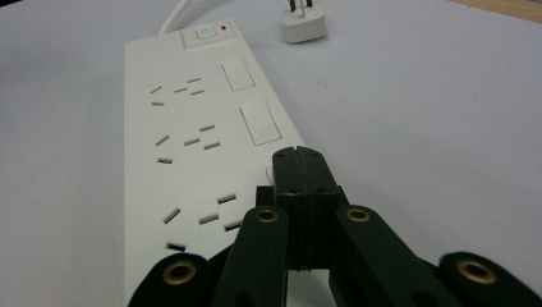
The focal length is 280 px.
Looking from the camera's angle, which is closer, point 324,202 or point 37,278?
point 324,202

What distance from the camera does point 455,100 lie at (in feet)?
0.579

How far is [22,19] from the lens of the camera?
0.998 ft

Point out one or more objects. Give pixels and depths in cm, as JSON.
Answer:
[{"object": "strip", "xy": [192, 141], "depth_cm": 13.7}]

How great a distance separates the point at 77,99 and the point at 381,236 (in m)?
0.231

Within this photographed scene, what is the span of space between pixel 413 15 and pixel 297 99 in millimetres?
153

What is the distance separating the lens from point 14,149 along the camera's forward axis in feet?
0.584

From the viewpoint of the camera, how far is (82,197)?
150 mm

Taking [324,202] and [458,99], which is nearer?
[324,202]

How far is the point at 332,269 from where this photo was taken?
0.247 feet

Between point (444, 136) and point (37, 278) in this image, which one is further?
point (444, 136)

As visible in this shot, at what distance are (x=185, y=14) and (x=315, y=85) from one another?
0.571ft

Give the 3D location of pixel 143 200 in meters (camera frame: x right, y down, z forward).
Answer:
(-0.054, 0.020, 0.118)

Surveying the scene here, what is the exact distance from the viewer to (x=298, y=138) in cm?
13.3

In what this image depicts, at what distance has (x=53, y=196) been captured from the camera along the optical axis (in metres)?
0.152

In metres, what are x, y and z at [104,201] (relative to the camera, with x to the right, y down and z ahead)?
(-0.089, 0.026, 0.148)

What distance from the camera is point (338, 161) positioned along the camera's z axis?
153mm

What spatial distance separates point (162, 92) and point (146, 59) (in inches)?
1.68
